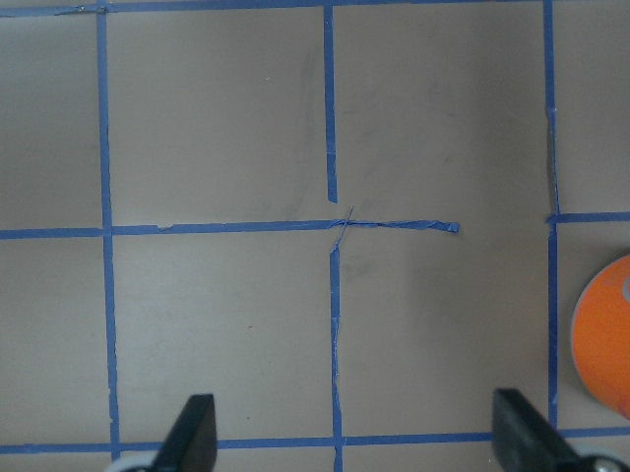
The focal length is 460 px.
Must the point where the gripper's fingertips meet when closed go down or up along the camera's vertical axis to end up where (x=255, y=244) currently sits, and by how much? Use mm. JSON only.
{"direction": "up", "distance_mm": 50}

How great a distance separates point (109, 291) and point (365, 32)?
394 millimetres

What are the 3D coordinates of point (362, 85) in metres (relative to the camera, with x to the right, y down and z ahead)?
(0.050, -0.164, 0.491)

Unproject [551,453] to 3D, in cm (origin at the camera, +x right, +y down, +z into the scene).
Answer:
(5.7, 5.2, 11.0)

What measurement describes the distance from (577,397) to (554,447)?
475mm

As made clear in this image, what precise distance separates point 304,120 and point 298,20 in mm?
106

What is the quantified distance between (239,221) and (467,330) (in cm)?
27.7

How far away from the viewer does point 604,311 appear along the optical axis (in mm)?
446

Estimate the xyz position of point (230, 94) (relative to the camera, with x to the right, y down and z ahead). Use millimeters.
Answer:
(-92, -154, 491)

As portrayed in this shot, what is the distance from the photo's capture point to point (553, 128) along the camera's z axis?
493 mm

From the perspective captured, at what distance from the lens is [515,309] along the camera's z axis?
1.647 ft

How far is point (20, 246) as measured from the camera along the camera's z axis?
497mm

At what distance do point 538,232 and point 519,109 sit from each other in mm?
135

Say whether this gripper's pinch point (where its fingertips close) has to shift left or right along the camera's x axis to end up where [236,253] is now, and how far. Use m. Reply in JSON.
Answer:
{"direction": "left", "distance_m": 0.099}

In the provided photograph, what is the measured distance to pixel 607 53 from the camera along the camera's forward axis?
0.49 metres

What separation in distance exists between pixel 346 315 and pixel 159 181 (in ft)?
0.82

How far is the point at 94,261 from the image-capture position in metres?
0.50

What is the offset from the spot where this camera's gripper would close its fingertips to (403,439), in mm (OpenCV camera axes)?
(84, 167, 347)

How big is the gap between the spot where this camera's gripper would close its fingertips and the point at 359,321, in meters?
0.34

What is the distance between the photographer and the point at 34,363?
50.3 cm

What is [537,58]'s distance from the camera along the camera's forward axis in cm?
49.0

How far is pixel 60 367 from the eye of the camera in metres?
0.50
